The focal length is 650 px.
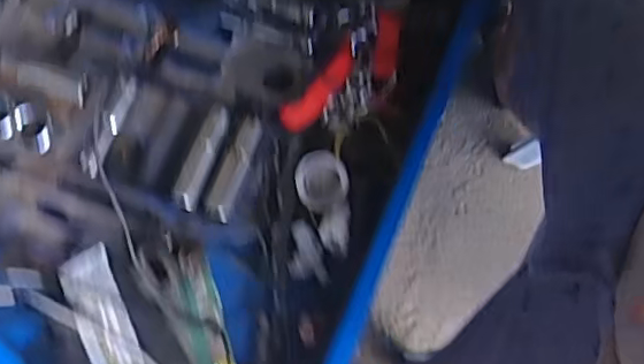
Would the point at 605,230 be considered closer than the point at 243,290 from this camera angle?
No

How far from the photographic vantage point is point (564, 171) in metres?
0.536

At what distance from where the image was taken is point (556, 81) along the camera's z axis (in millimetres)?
579

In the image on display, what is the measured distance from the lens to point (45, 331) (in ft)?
1.330

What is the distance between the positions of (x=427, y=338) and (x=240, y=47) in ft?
2.372

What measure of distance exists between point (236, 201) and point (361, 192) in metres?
0.079

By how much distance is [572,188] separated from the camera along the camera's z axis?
1.737ft

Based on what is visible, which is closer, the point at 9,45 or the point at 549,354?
the point at 9,45

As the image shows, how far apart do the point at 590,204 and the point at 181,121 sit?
325 millimetres

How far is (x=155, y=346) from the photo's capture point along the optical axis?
0.397 m

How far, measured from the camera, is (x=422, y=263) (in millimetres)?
1092

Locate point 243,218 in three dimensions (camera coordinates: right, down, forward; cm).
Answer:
(-5.0, 2.3, 41.2)

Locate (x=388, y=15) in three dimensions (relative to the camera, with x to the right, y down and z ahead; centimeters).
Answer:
(4.5, -11.2, 44.0)

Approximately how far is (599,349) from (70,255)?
1.229ft

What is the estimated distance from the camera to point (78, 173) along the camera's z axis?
1.340 ft

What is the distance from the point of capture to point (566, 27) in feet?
1.951

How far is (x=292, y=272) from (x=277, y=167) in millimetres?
67

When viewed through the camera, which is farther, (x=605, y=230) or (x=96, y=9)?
(x=605, y=230)

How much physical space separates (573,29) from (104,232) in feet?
1.443

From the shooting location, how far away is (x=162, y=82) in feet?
1.422

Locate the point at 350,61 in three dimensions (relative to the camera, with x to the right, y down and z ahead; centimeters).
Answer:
(1.9, -8.0, 43.4)
